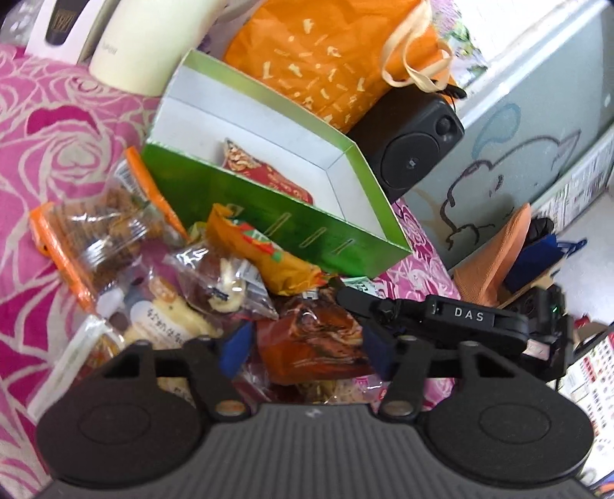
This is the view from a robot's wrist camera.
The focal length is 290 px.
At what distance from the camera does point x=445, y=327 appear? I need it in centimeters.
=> Roughly 16.7 centimeters.
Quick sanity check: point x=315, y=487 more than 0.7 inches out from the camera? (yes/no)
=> Yes.
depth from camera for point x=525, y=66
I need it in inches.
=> I'd estimate 16.5 inches.
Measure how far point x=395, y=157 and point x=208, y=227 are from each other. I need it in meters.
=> It comes to 0.349 meters.
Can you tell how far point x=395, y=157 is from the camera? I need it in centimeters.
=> Estimated at 41.8 centimeters.
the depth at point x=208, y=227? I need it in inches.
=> Estimated at 6.1 inches.
